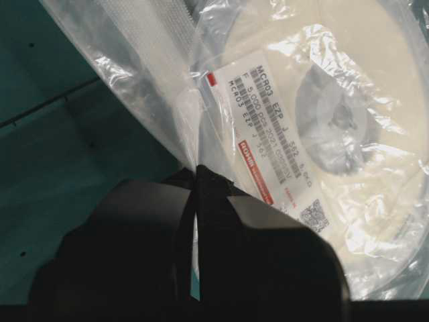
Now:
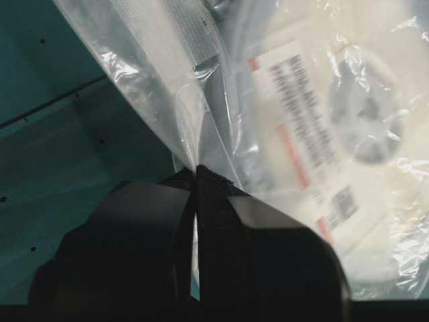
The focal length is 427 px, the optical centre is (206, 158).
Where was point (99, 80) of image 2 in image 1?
[88, 84]
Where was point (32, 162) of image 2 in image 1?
[25, 165]
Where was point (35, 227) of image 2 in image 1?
[29, 228]
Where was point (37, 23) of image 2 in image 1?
[26, 29]
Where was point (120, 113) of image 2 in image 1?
[111, 114]
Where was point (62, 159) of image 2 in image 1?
[55, 162]
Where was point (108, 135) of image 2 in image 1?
[100, 137]
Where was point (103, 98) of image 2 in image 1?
[94, 100]
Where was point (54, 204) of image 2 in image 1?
[48, 206]
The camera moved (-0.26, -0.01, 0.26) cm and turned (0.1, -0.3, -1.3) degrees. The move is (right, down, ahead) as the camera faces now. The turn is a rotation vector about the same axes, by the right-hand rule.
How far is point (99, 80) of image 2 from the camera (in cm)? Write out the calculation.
Match in image 1: (88, 84)
Lens distortion: small
Corrected for the turn = (88, 84) rotated by (-0.1, 0.3, 1.3) degrees = (92, 82)
Shift in x = 92 - 99 = -7 px, too small to triangulate
Estimated depth: about 15.2 cm
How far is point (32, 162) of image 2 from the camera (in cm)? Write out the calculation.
Match in image 1: (25, 165)
Lens distortion: small
Corrected for the turn = (25, 165) rotated by (-0.1, 0.3, 1.3) degrees = (28, 162)
Shift in x = 28 - 32 = -4 px, too small to triangulate
Estimated depth: about 13.9 cm
